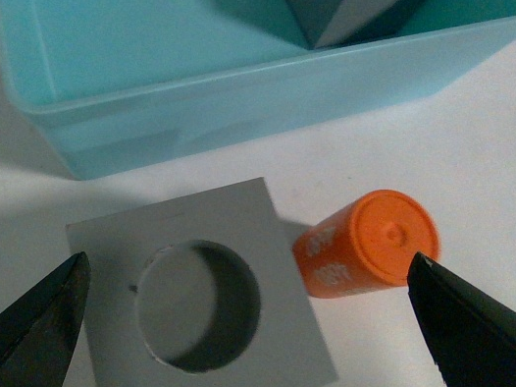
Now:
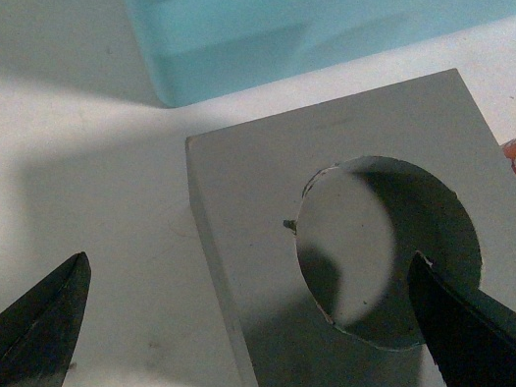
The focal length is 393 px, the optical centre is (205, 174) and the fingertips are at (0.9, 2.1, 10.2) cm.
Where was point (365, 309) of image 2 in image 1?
[188, 346]
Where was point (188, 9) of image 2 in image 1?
[79, 128]
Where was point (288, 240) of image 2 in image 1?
[131, 299]
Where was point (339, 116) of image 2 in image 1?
[176, 211]
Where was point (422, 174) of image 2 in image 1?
[231, 251]
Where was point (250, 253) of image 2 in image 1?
[102, 309]
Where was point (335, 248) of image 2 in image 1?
[172, 302]
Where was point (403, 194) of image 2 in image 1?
[225, 262]
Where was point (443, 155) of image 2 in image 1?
[246, 240]
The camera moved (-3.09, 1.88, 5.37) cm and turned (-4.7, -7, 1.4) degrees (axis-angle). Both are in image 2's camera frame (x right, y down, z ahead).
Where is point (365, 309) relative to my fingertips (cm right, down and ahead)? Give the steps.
Same point in image 1: (188, 346)
Lens distortion: small
Without the rotation = (188, 346) rotated by (4.7, 7, -1.4) degrees = (240, 309)
Disparity in x = 240 - 365 = -125 px
Pixels from centre = 240 - 205 = 35 px
Depth = (focal length * move right - pixels from centre * move ahead) / disparity = (393 * (-3.09) - 35 * 5.37) / (-125) = (-1214.37 - 187.95) / (-125) = -1402.32 / (-125) = 11.2 cm
Right of the camera = (x - centre x) * depth / focal length = (365 - 205) * 11.2 / 393 = 4.6 cm
Down from the camera = (y - centre y) * depth / focal length = (309 - 174) * 11.2 / 393 = 3.8 cm
From the fingertips = (right, down, depth) - fingertips = (4.6, 3.8, 11.2) - (0.9, 2.1, 10.2) = (3.7, 1.7, 1.0) cm
Between the fingers? no
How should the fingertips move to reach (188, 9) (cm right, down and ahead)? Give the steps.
Same point in image 1: (79, 128)
Lens distortion: small
Without the rotation = (79, 128) rotated by (4.7, 7, -1.4) degrees = (128, 99)
Disparity in y = 99 - 9 = 90 px
Pixels from centre = 99 - 174 = -75 px
Depth = (focal length * move down - pixels from centre * move ahead) / disparity = (393 * 1.88 - (-75) * 5.37) / 90 = (738.84 - (-402.75)) / 90 = 1141.59 / 90 = 12.7 cm
Right of the camera = (x - centre x) * depth / focal length = (188 - 205) * 12.7 / 393 = -0.5 cm
Down from the camera = (y - centre y) * depth / focal length = (9 - 174) * 12.7 / 393 = -5.3 cm
From the fingertips = (right, down, depth) - fingertips = (-0.5, -5.3, 12.7) - (0.9, 2.1, 10.2) = (-1.4, -7.4, 2.5) cm
Between the fingers? no
